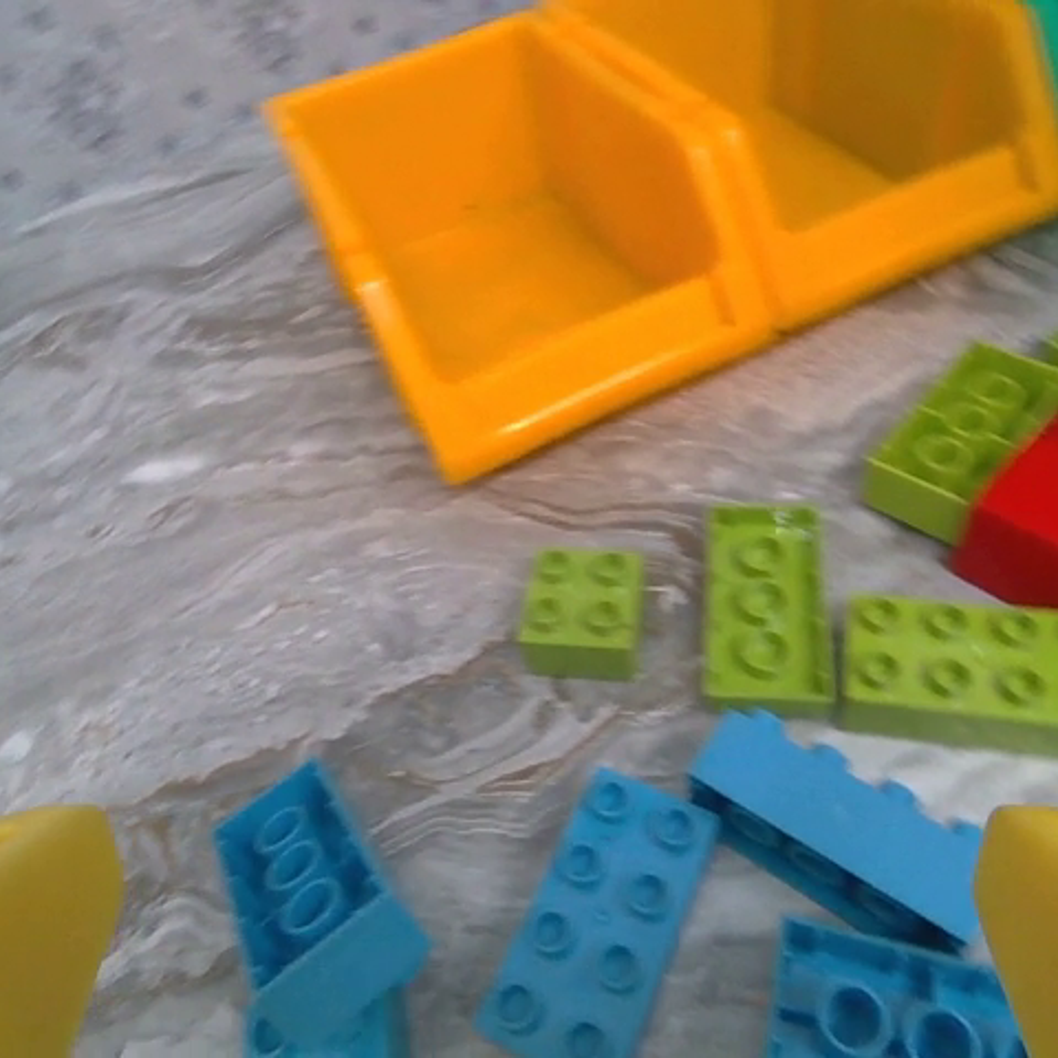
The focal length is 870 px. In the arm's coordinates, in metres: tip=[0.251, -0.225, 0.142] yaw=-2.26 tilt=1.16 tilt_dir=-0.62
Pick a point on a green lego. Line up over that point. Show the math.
Green lego: pixel (997, 397)
Spot straight below the gripper: (622, 1045)
Error right in the image ~ 0.128 m
Error up in the image ~ 0.172 m
Image right, in the arm's axes = (cos(yaw), sin(yaw)) = (cos(-2.26), sin(-2.26)) = (-0.636, -0.772)
Image up, in the arm's axes = (-sin(yaw), cos(yaw)) = (0.772, -0.636)
Move = error right * image right + error up * image up = 0.128 * (-0.636, -0.772) + 0.172 * (0.772, -0.636) = (0.051, -0.208) m
New position = tip + move = (0.251, -0.225) + (0.051, -0.208) = (0.302, -0.433) m
Length of the move = sqrt(0.051**2 + (-0.208)**2) = 0.214 m
Lined up already (within 0.02 m)? 0.214 >= 0.02, so no
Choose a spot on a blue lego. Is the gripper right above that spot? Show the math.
Blue lego: pixel (596, 942)
Spot straight below the gripper: (622, 1045)
Error right in the image ~ -0.005 m
Error up in the image ~ 0.020 m
Image right, in the arm's axes = (cos(yaw), sin(yaw)) = (cos(-2.26), sin(-2.26)) = (-0.636, -0.772)
Image up, in the arm's axes = (-sin(yaw), cos(yaw)) = (0.772, -0.636)
Move = error right * image right + error up * image up = -0.005 * (-0.636, -0.772) + 0.020 * (0.772, -0.636) = (0.019, -0.009) m
New position = tip + move = (0.251, -0.225) + (0.019, -0.009) = (0.270, -0.234) m
Length of the move = sqrt(0.019**2 + (-0.009)**2) = 0.021 m
Lined up (within 0.02 m)? 0.021 >= 0.02, so no
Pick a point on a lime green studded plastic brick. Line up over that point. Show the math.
Lime green studded plastic brick: pixel (997, 677)
Spot straight below the gripper: (622, 1045)
Error right in the image ~ 0.096 m
Error up in the image ~ 0.075 m
Image right, in the arm's axes = (cos(yaw), sin(yaw)) = (cos(-2.26), sin(-2.26)) = (-0.636, -0.772)
Image up, in the arm's axes = (-sin(yaw), cos(yaw)) = (0.772, -0.636)
Move = error right * image right + error up * image up = 0.096 * (-0.636, -0.772) + 0.075 * (0.772, -0.636) = (-0.003, -0.122) m
New position = tip + move = (0.251, -0.225) + (-0.003, -0.122) = (0.248, -0.347) m
Length of the move = sqrt((-0.003)**2 + (-0.122)**2) = 0.122 m
Lined up already (within 0.02 m)? 0.122 >= 0.02, so no
